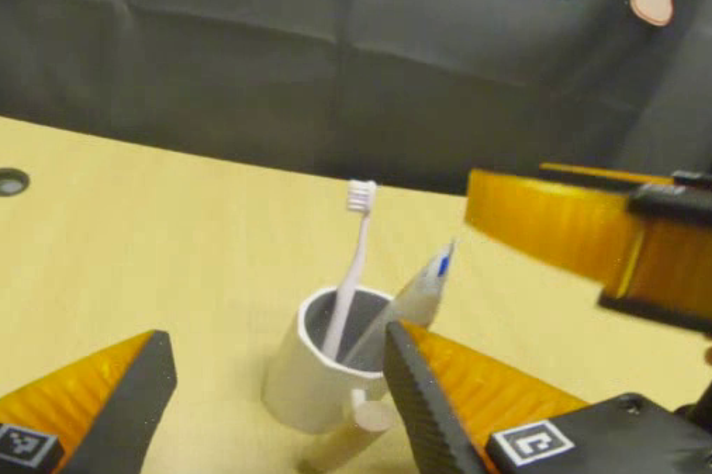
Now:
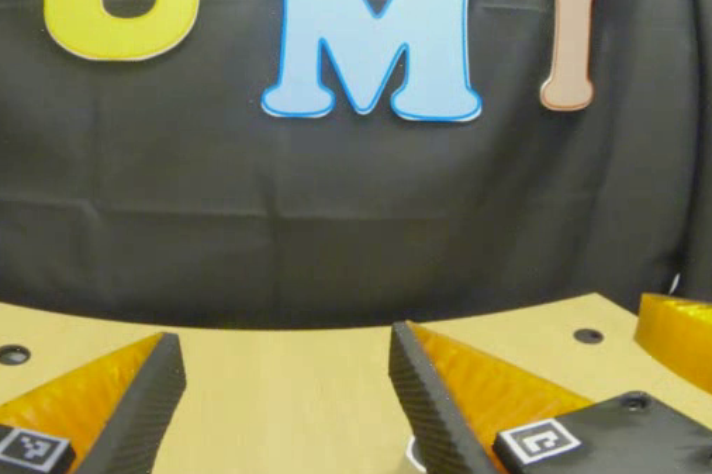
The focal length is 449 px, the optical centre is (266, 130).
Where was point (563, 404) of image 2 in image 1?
on the gripper
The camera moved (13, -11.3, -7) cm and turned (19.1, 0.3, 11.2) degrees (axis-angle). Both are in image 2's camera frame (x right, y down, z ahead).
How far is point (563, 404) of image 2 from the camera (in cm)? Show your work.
In image 1: it moves with the camera, so can't triangulate
Depth by eye ≈ 6.3 cm
